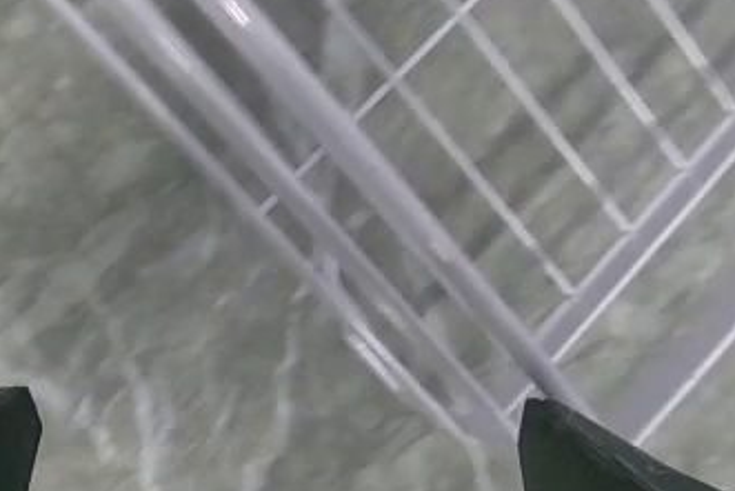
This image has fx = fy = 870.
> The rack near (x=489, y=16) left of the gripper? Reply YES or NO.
NO.
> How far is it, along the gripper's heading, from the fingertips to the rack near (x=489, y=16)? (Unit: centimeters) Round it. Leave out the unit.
18
